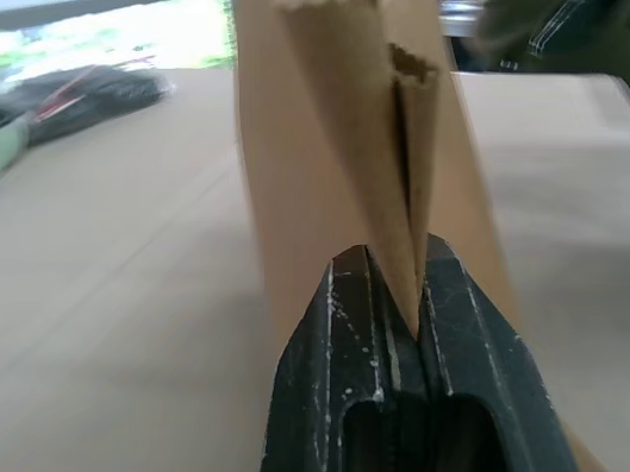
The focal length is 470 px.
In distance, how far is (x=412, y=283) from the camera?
6.5 centimetres

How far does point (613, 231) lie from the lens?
29.1cm

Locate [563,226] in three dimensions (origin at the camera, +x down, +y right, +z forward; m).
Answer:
(-0.006, 0.163, 0.300)

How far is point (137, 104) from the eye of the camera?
1.950ft

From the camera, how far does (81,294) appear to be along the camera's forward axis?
0.286 m

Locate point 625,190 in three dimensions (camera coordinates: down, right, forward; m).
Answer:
(-0.033, 0.230, 0.333)

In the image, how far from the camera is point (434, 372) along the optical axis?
0.188 feet

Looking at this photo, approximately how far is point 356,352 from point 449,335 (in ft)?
0.040

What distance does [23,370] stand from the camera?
0.237 m

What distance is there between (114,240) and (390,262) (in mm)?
309

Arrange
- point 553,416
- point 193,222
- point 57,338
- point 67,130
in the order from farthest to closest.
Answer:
point 67,130
point 193,222
point 57,338
point 553,416

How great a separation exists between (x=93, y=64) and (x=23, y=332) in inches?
18.39

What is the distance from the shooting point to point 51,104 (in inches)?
20.38

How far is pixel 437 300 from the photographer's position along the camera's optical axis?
6.4cm

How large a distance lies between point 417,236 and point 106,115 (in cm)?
58.1

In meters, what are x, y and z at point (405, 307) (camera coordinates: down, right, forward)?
(0.010, 0.013, 0.066)

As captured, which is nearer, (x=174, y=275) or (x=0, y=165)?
(x=174, y=275)

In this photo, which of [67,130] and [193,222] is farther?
[67,130]

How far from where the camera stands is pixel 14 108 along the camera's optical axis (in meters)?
0.501

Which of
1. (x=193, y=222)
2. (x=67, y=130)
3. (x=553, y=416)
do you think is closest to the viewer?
(x=553, y=416)

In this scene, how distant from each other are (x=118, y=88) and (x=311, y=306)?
1.929 feet

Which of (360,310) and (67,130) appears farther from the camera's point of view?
(67,130)
